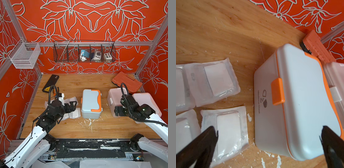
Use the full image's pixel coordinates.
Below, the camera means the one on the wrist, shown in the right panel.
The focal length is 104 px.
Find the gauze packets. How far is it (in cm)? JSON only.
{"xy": [222, 77], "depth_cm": 27.0}
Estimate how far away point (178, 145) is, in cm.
18.0
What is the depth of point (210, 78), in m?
0.254
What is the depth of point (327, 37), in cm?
82.2
